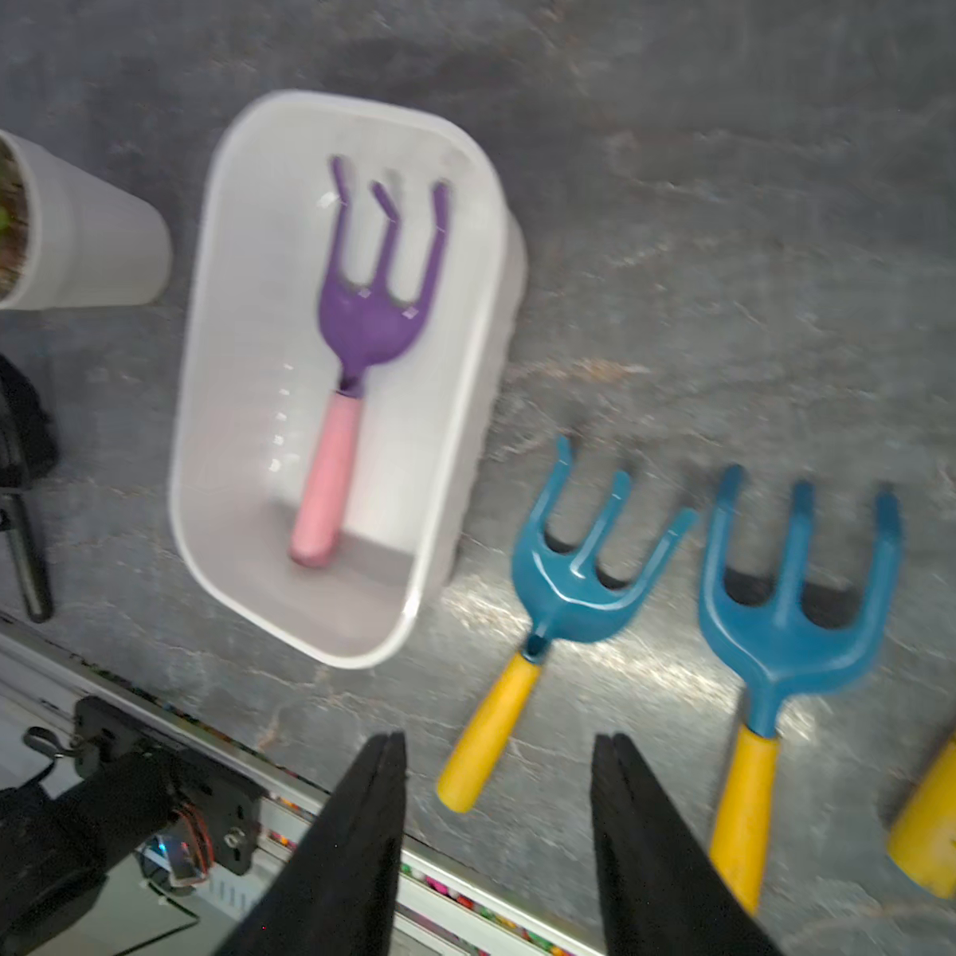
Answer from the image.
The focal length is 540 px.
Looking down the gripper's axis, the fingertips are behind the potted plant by 24 cm.
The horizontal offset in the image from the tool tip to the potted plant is 24 cm to the left.
